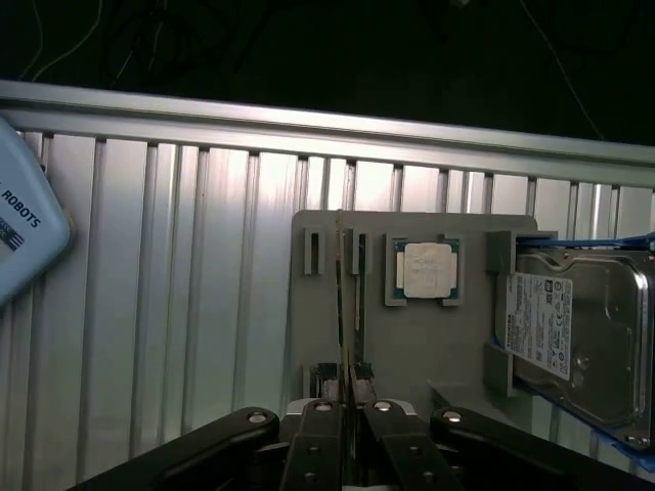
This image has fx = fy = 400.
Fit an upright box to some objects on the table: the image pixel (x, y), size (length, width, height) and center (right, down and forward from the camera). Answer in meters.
1. gray plastic holder: [314, 237], [0.035, 0.014, 0.028], [-0.011, 0.005, 0.314] m

